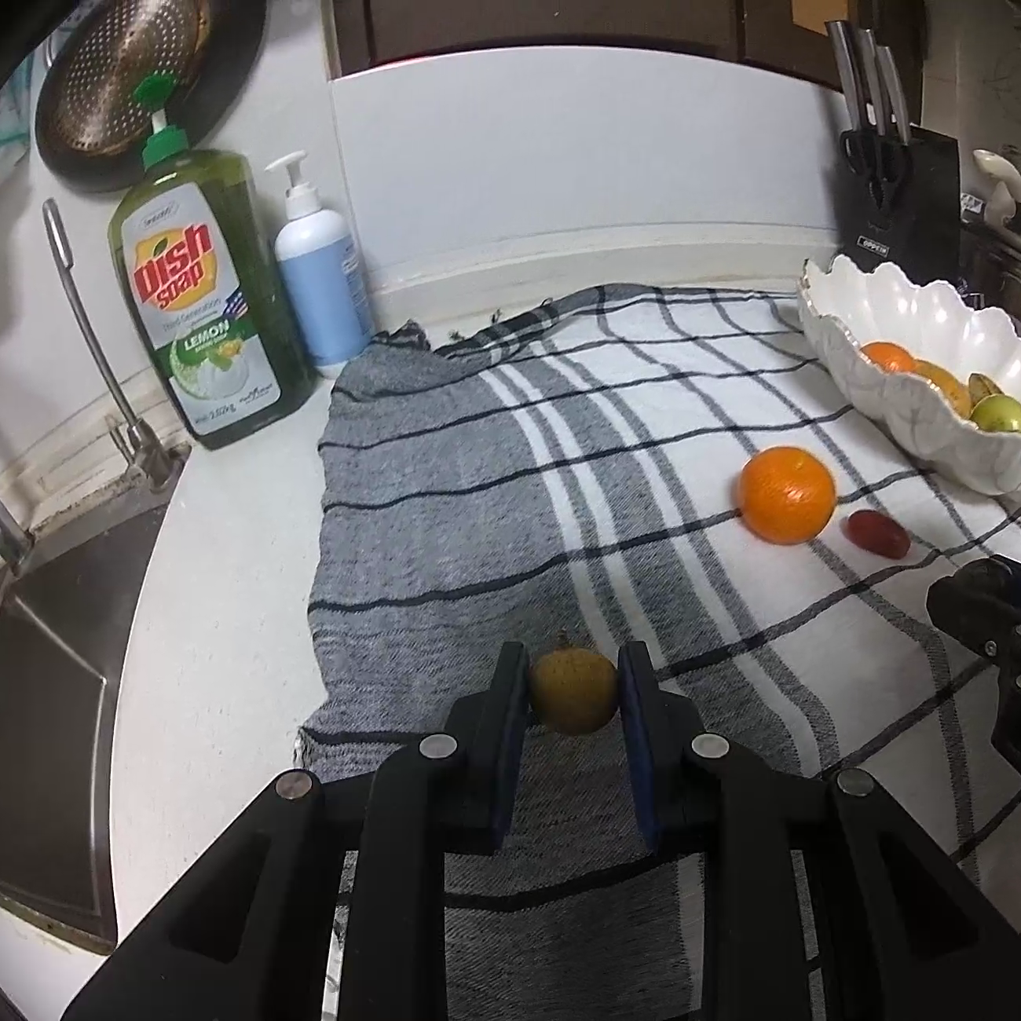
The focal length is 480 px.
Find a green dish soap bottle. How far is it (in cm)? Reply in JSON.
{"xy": [202, 299], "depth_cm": 21.8}
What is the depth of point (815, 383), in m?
0.30
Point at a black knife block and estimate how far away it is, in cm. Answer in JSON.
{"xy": [901, 197], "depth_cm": 31.2}
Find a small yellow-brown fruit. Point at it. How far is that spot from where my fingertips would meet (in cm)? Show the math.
Where the fingertips would meet: pixel (571, 659), depth ≈ 13.1 cm
Small yellow-brown fruit: pixel (572, 689), depth ≈ 10.8 cm
Ahead = object depth − fingertip depth = 10.8 − 13.1 = -2.3 cm
Right of the fingertips ≈ 0.0 cm
Down from the fingertips ≈ 0.1 cm
Distance = √(ahead² + right² + down²) = √((-2.3)² + 0.0² + 0.1²) = 2.3 cm
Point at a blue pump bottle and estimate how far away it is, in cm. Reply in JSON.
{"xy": [317, 276], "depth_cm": 27.5}
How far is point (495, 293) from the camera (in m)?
0.39
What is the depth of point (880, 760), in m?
0.14
